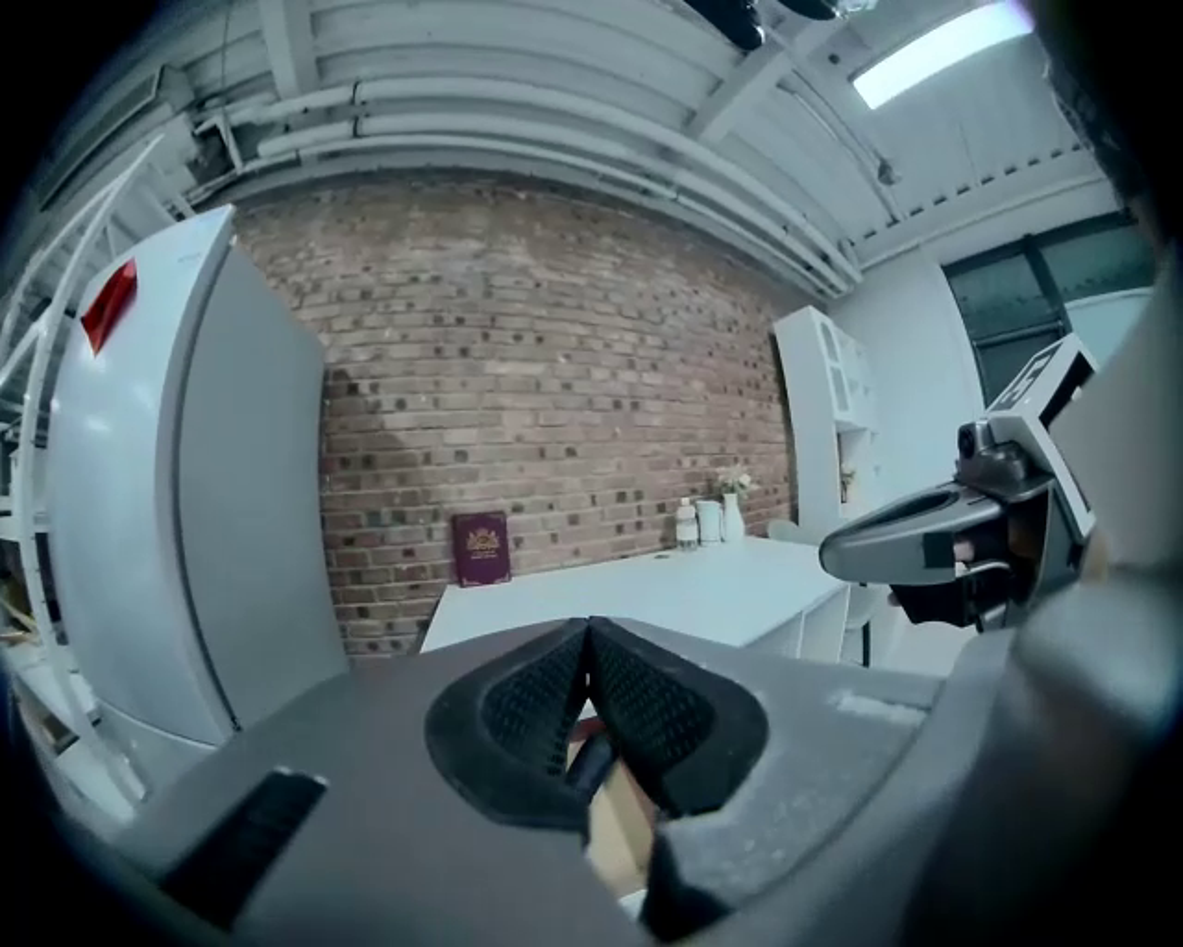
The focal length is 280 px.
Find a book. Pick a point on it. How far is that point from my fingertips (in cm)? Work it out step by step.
Where the fingertips would meet: at (611, 605), depth ≈ 11.0 cm
Book: at (477, 533), depth ≈ 79.4 cm
Ahead = object depth - fingertip depth = 79.4 - 11.0 = 68.4 cm
Right of the fingertips ≈ -34.9 cm
Down from the fingertips ≈ 11.7 cm
Distance = √(ahead² + right² + down²) = √(68.4² + (-34.9)² + 11.7²) = 77.7 cm
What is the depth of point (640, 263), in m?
1.134
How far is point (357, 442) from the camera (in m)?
0.712
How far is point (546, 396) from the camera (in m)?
0.944
